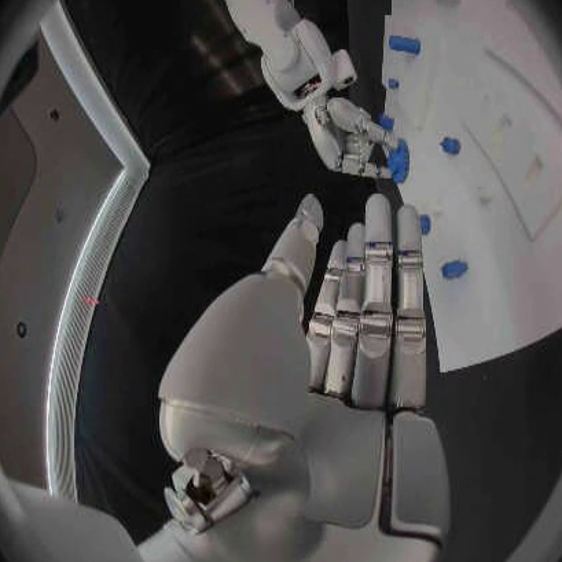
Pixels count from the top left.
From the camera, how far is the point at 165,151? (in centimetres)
128.0
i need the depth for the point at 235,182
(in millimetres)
1008
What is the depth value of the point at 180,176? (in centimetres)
114.9
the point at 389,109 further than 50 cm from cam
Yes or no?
no
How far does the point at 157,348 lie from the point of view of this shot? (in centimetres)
73.9
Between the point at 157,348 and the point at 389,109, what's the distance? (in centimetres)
101.5
